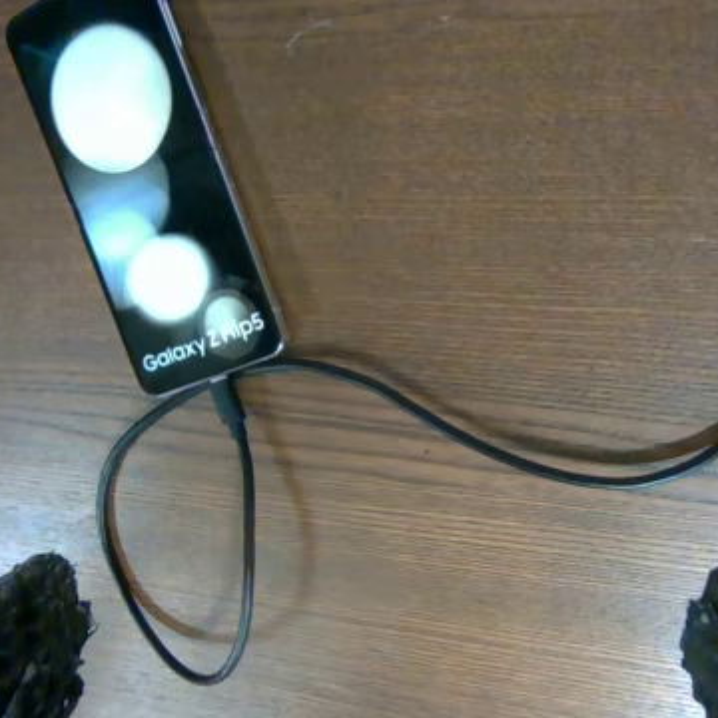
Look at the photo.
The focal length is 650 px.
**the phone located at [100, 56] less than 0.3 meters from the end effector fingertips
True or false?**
True.

